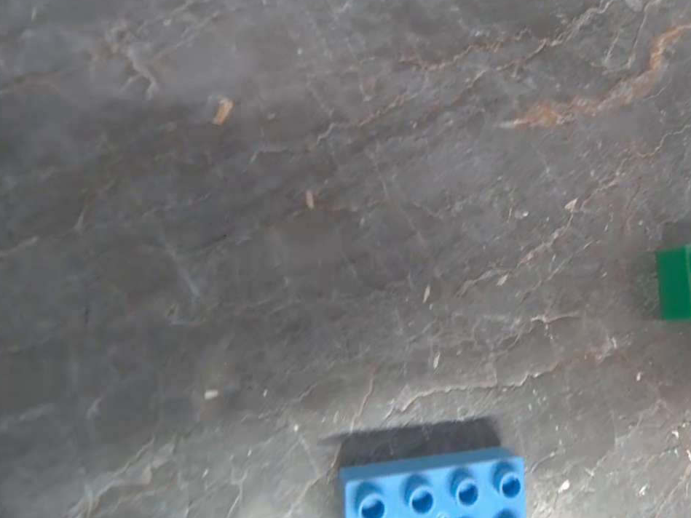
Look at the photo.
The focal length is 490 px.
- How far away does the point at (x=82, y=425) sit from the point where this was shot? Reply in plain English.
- I'd estimate 17.0 cm.
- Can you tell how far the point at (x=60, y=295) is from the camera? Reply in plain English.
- 17.5 cm or so.
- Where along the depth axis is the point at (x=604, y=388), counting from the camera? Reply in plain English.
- Looks like 19.1 cm.
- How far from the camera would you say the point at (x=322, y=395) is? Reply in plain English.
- 17.9 cm.
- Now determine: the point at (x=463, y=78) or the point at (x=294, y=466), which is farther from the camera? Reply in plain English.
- The more distant is the point at (x=463, y=78).
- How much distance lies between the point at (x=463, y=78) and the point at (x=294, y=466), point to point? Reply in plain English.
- Best guess: 15.5 cm.
